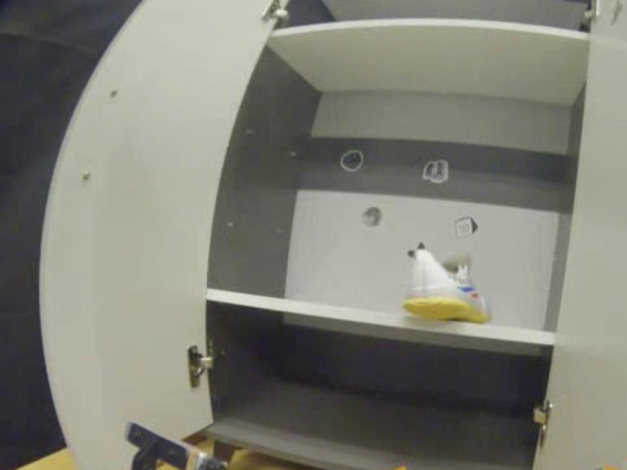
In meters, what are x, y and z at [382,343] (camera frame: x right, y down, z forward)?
(0.115, 0.210, 0.688)

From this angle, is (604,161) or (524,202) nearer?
(604,161)

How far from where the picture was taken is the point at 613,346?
8.27 inches

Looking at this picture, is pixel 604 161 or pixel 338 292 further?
pixel 338 292

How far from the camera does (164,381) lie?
47.4 centimetres

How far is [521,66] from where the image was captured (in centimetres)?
55.1

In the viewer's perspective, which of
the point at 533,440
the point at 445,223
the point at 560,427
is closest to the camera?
the point at 560,427

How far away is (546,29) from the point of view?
0.439m

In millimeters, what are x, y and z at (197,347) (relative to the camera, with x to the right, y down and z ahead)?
(-167, 154, 535)

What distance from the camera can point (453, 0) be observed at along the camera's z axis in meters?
0.613

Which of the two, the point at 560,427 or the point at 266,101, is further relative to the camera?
the point at 266,101

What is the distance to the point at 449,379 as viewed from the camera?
0.633 meters

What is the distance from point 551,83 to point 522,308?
45.3 cm

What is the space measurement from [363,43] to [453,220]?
38.9cm

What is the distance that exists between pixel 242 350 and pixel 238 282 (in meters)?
0.118

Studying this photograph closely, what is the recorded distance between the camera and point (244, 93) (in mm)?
595

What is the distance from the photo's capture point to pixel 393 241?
76.3 centimetres

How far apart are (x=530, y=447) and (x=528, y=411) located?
13.5cm

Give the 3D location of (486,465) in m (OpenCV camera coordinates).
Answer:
(0.185, 0.312, 0.396)

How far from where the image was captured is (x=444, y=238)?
724 millimetres

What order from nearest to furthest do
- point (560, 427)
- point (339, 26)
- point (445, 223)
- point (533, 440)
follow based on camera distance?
1. point (560, 427)
2. point (533, 440)
3. point (339, 26)
4. point (445, 223)

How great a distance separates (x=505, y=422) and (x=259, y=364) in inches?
16.57

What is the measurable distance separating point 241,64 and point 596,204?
507 mm
